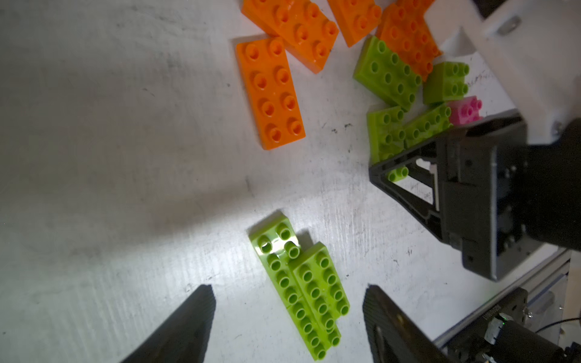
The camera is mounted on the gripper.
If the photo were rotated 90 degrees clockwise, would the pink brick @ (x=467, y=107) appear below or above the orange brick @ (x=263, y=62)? below
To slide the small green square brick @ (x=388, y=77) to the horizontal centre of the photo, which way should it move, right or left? left
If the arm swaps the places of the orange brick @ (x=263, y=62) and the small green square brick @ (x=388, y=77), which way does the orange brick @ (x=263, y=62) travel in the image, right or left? right
